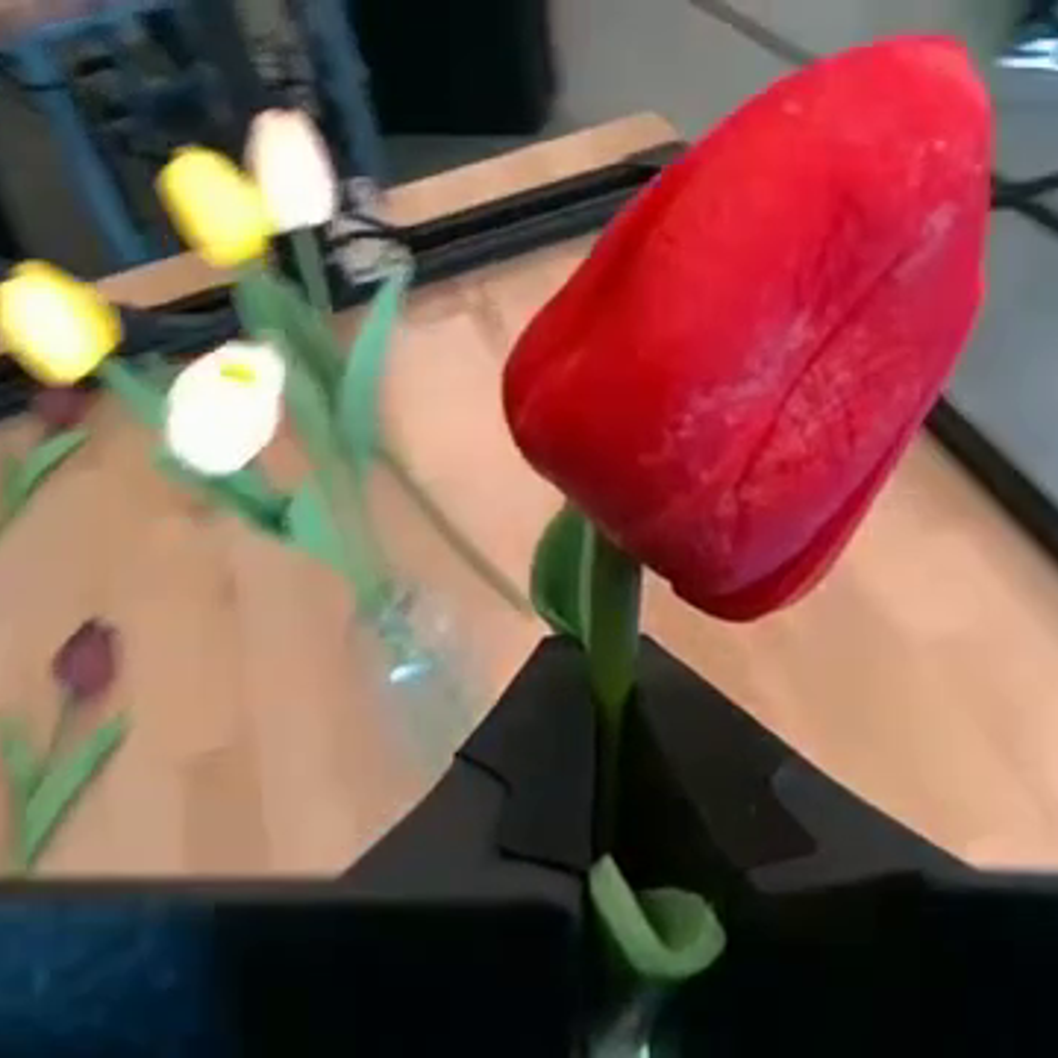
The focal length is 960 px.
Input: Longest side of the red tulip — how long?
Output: The estimated length of the red tulip is 2.0 in.
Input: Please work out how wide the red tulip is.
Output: A grasp on the red tulip requires a jaw opening of about 1.3 in.
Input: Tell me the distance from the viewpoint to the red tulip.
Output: From the lens, the red tulip is about 3.2 in away.
